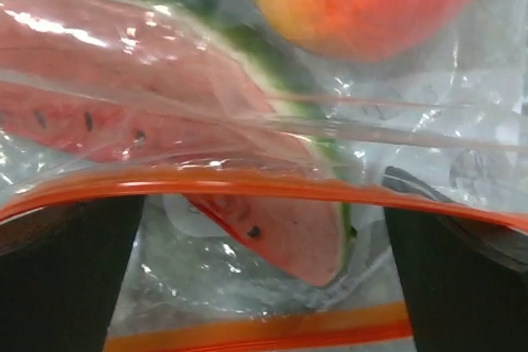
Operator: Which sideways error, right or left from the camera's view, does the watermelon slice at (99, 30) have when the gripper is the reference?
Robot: left
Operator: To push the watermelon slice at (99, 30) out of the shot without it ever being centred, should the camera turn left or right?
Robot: right
